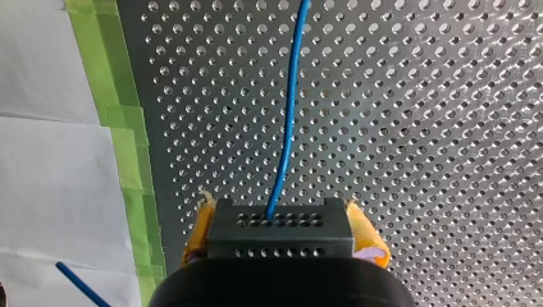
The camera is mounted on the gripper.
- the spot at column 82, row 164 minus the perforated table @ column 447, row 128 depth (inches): 3
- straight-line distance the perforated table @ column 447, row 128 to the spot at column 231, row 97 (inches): 9
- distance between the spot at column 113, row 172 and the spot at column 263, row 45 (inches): 9
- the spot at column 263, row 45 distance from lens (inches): 14
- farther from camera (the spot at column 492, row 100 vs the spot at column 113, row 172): spot at column 113, row 172
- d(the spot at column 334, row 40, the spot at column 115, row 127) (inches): 10
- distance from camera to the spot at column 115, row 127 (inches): 17
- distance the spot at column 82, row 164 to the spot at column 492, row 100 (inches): 18
